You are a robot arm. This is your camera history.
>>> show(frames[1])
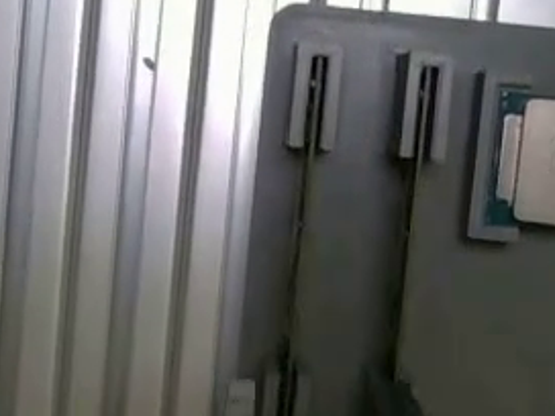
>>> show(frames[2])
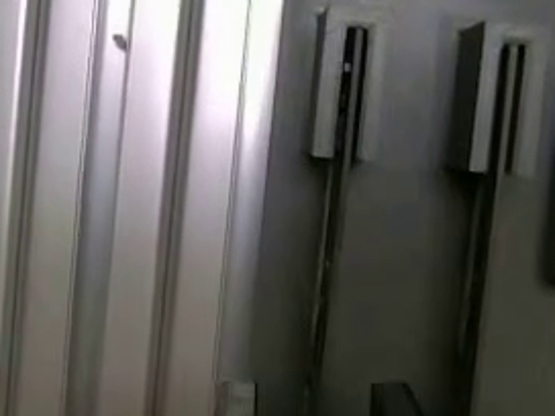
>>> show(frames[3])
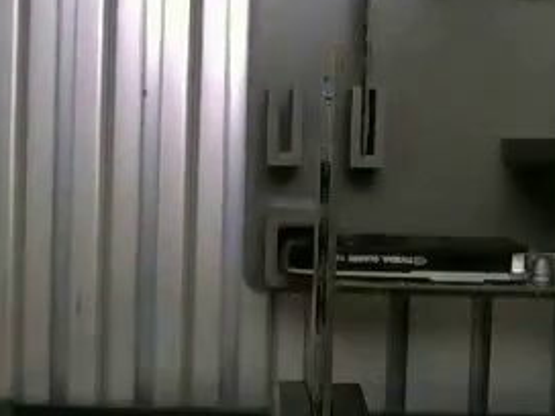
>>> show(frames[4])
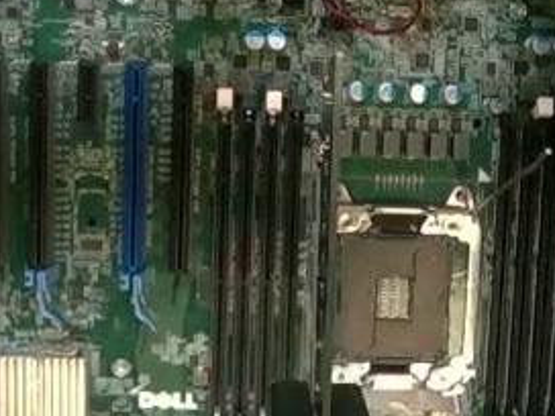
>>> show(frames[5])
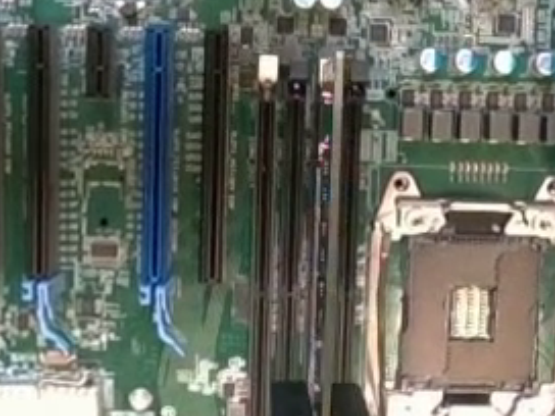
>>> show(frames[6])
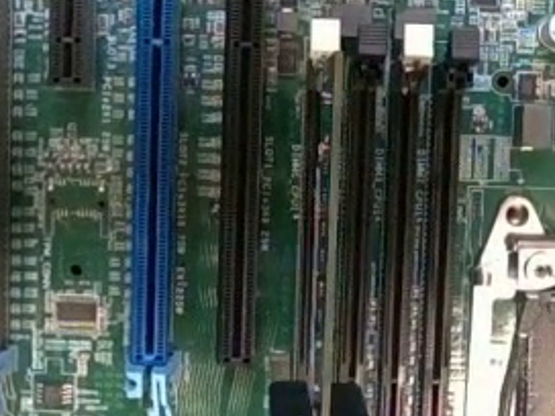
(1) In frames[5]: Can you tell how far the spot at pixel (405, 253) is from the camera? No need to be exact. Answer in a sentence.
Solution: Along the camera's viewing axis, the spot at pixel (405, 253) is 12 inches out.
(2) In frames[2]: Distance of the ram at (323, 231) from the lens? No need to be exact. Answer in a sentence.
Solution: As far as I can tell, the ram at (323, 231) is 8 inches from the camera.
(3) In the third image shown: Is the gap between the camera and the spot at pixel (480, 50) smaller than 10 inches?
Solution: no
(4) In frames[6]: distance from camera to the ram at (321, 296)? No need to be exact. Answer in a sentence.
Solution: From where the picture was taken, the ram at (321, 296) is about 8 inches away.
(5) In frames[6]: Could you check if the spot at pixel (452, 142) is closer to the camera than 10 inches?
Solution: yes
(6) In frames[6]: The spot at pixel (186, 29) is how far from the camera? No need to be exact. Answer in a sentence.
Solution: The picture puts the spot at pixel (186, 29) at a depth of 8 inches.
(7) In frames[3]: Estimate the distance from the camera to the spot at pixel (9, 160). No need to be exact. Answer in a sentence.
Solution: The spot at pixel (9, 160) has a depth from the camera of 15 inches.
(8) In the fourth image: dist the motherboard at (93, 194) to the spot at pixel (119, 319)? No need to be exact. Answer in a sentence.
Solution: The vector from the motherboard at (93, 194) to the spot at pixel (119, 319) has a length of 2 inches.
